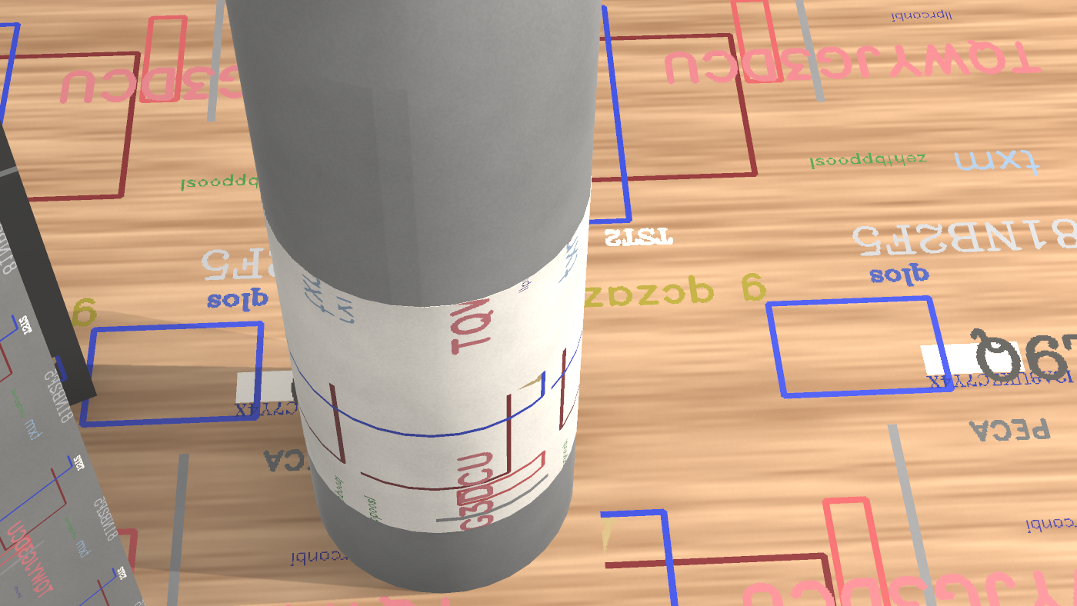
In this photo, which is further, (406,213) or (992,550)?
(992,550)

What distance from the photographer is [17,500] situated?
394 mm

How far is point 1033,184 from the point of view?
65.5 centimetres

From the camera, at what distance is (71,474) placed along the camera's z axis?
40.5cm

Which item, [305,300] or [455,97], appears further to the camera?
[305,300]

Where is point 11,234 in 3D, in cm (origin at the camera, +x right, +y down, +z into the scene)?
(-16.0, -2.1, 51.2)

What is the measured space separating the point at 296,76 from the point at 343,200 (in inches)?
1.49

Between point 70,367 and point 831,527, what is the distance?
26.3 centimetres

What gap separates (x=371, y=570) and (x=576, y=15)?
238 mm

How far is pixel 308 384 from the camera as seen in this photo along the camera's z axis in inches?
18.90

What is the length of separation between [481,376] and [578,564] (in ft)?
0.409

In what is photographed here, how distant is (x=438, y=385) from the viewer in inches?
17.70

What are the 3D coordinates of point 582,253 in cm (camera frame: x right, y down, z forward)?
(1.2, -1.3, 45.3)

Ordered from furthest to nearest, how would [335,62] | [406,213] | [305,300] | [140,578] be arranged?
[140,578], [305,300], [406,213], [335,62]

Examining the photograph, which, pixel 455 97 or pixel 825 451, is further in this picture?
pixel 825 451

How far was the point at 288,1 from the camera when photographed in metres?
0.359

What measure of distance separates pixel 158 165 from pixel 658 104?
0.199 m

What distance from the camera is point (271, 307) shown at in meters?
0.614

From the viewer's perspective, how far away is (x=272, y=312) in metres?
0.612

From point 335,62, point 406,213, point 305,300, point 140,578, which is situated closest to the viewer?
point 335,62

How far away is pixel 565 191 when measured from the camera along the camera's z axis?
415 mm

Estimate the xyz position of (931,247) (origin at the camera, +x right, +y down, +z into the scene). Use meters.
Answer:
(0.149, -0.021, 0.635)

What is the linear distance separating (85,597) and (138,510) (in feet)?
0.395
